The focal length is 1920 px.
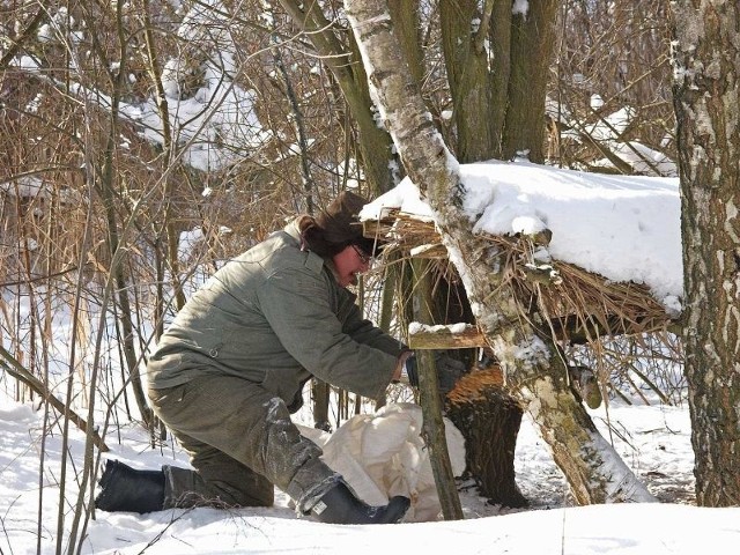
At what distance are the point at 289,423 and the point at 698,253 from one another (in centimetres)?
241

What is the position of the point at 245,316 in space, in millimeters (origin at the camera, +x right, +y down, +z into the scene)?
(-483, 150, 7457)

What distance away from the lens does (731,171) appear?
522cm

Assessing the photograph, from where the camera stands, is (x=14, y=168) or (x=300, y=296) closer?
(x=300, y=296)

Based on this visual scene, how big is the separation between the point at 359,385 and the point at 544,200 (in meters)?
1.77

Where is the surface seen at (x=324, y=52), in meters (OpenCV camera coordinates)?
(-0.19, -0.92, 7.82)

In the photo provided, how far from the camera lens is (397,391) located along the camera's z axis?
35.3 ft

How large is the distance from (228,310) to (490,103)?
133 centimetres

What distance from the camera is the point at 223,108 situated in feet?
44.3

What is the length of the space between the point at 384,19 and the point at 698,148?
117 cm

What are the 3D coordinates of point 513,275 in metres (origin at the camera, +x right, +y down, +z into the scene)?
(0.43, -0.01, 5.80)

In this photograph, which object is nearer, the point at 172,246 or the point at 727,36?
the point at 727,36

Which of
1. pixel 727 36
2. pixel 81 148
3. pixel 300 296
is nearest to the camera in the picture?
pixel 727 36

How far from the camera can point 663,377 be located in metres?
9.97

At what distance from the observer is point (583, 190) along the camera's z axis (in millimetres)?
6020

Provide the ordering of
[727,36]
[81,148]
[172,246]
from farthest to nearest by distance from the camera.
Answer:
1. [172,246]
2. [81,148]
3. [727,36]

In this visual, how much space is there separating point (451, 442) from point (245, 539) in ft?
8.13

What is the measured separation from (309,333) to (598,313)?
164 cm

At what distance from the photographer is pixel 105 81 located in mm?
12086

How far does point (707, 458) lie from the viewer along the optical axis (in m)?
5.54

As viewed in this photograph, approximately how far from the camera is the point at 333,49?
25.6ft

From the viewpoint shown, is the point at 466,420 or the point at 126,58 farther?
the point at 126,58

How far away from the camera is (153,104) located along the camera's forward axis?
13617 mm
